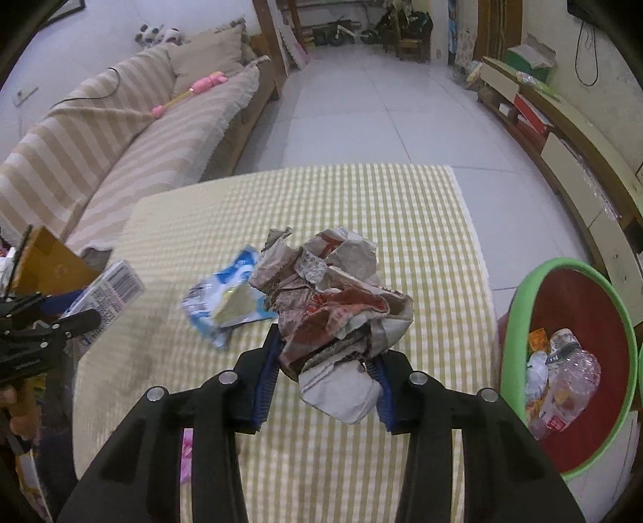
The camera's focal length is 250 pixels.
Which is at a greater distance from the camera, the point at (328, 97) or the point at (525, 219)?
point at (328, 97)
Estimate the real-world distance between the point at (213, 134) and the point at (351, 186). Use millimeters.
640
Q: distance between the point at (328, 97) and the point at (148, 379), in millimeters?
1835
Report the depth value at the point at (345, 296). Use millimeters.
94
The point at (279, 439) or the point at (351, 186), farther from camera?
point at (351, 186)
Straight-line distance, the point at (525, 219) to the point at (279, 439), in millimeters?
1095
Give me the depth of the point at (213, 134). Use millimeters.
665
